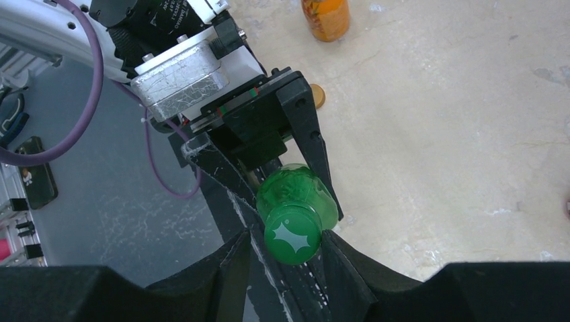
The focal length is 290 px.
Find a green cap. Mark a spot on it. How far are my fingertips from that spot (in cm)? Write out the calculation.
Where the fingertips would meet: pixel (285, 236), depth ≈ 14.6 cm
Green cap: pixel (292, 227), depth ≈ 14.7 cm
Ahead = object depth - fingertip depth = 14.7 - 14.6 = 0.1 cm
Right of the fingertips ≈ 0.3 cm
Down from the fingertips ≈ -0.4 cm
Total distance = √(ahead² + right² + down²) = √(0.1² + 0.3² + (-0.4)²) = 0.5 cm
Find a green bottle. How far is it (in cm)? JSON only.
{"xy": [298, 210], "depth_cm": 14.9}
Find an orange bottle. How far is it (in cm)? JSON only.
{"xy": [325, 27], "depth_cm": 42.1}
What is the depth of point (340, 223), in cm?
44.3
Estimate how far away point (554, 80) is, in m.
0.376
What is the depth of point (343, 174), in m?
0.447
